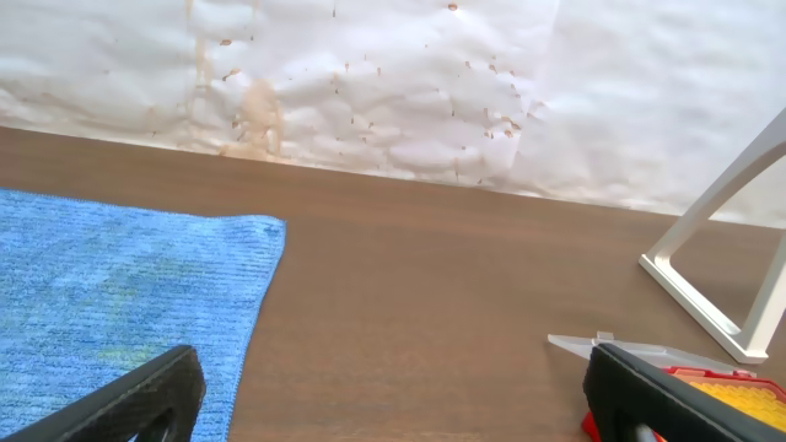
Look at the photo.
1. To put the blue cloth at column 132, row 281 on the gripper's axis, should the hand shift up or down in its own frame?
It's down in the gripper's frame.
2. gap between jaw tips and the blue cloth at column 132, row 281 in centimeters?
The gap is 32.5 cm.
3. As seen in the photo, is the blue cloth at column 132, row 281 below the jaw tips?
No.
